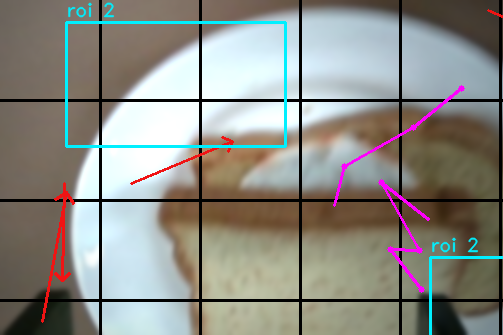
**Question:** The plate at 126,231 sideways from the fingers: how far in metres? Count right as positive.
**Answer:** -0.062

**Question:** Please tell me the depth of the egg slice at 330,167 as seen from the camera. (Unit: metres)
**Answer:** 0.251

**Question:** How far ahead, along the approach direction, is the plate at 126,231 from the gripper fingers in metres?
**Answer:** 0.103

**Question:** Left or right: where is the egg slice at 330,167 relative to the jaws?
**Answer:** right

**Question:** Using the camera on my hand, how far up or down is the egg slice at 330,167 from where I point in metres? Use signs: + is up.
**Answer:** 0.018

